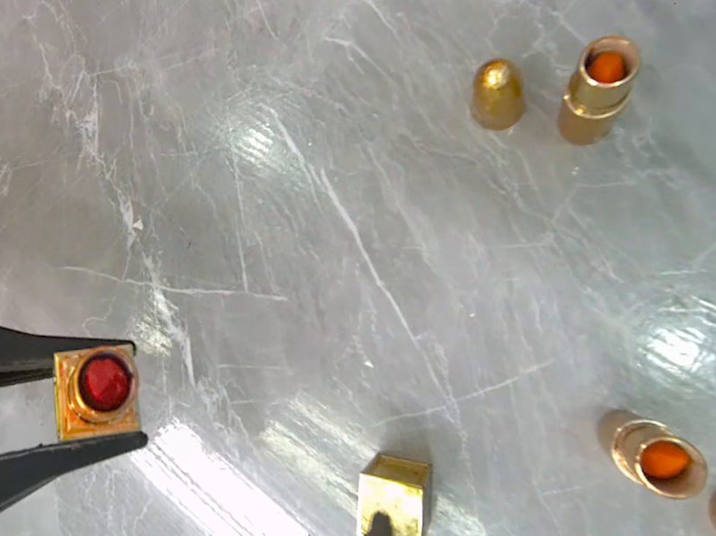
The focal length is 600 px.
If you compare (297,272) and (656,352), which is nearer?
(656,352)

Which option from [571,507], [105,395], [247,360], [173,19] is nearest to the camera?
[105,395]

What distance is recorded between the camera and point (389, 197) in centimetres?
29.0

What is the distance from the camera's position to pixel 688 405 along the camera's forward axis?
0.267 meters

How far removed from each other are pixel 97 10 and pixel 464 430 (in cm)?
28.9

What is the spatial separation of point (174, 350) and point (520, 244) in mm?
165

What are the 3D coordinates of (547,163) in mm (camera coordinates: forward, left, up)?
(282, -72, 41)

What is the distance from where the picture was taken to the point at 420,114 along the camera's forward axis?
0.292 metres

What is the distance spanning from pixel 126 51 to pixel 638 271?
0.869 ft

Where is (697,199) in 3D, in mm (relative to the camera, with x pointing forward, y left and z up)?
(273, -118, 25)

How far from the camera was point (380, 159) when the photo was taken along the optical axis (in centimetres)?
29.3

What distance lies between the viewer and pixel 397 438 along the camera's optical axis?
280 mm

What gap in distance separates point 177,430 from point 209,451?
0.066 feet

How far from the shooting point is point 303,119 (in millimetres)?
300

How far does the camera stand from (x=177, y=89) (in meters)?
0.314

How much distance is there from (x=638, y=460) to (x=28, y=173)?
1.038 feet

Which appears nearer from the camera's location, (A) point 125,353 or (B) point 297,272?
(A) point 125,353

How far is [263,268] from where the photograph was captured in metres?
0.296

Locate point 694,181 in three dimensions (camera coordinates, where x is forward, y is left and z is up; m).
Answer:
(0.274, -0.117, 0.032)

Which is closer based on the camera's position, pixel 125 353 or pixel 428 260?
pixel 125 353

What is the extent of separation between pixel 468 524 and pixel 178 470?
0.428ft

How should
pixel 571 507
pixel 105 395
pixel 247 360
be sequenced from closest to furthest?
pixel 105 395 → pixel 571 507 → pixel 247 360

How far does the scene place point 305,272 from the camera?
0.293m
